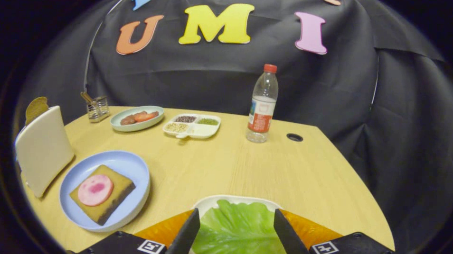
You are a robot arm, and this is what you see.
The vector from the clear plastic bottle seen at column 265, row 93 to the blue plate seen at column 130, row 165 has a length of 36.0 cm.
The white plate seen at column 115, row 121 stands 3.8 cm high.
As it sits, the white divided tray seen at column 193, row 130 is 2.1 cm tall.
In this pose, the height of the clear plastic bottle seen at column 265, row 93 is 23.2 cm.
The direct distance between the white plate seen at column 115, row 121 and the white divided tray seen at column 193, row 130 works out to 33.9 cm.
